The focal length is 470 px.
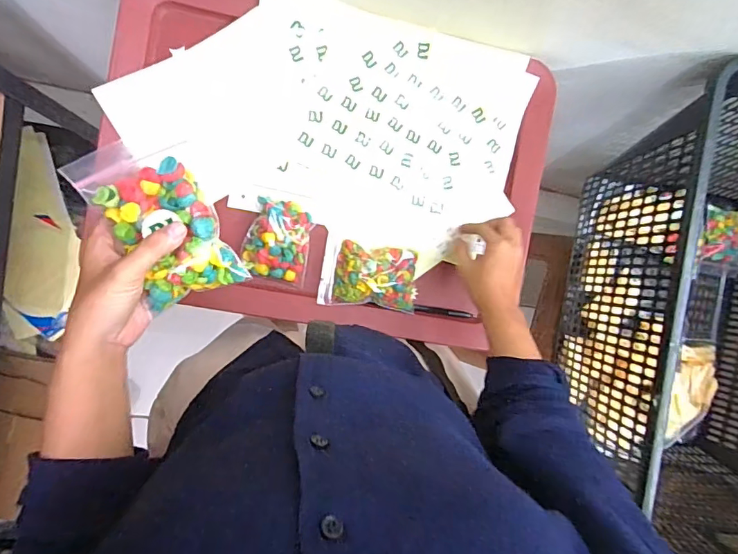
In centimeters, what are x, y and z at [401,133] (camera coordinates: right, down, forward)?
(4.1, -17.7, 57.6)

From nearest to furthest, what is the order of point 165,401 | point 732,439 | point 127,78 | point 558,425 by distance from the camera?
point 558,425 → point 165,401 → point 127,78 → point 732,439

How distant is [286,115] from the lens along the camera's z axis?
1.826ft

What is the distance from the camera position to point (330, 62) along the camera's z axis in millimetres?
558

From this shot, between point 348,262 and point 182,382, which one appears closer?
point 182,382

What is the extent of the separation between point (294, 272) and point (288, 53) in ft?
0.855

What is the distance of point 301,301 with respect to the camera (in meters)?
0.544

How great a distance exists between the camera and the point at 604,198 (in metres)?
0.722

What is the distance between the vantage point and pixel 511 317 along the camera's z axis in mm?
491

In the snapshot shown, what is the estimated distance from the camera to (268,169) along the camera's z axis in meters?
0.556

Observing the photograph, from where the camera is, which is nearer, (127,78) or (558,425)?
(558,425)

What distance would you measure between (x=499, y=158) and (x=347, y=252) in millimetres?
235

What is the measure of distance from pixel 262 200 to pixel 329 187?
0.082 meters

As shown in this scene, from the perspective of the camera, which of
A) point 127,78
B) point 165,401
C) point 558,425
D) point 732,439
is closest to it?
point 558,425

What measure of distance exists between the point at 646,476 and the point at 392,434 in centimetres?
36.9

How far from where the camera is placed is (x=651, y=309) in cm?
54.5

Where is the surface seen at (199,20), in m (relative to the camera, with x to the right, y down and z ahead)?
(-0.199, -0.302, 0.549)

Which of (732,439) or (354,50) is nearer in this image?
(354,50)

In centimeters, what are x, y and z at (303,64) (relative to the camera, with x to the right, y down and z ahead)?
(-7.8, -25.4, 55.7)

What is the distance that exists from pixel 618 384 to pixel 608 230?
22.2 centimetres

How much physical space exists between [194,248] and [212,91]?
293 millimetres

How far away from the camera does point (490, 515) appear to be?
23.2cm

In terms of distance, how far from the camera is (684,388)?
0.816 meters
